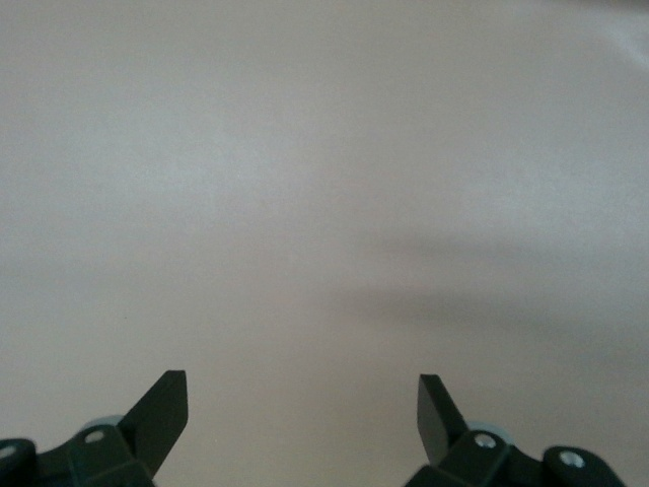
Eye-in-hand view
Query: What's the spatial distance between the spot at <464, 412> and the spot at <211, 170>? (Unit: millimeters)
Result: They're about 520 millimeters apart.
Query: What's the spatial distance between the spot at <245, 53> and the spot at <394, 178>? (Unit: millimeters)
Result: They're about 271 millimeters apart.
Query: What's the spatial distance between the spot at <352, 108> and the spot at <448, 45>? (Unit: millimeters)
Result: They're about 159 millimeters apart.
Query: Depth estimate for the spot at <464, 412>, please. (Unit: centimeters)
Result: Roughly 59.3 centimeters.
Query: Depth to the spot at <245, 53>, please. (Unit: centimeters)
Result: 54.3 centimeters.
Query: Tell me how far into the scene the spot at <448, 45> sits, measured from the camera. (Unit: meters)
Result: Roughly 0.542 meters from the viewpoint.
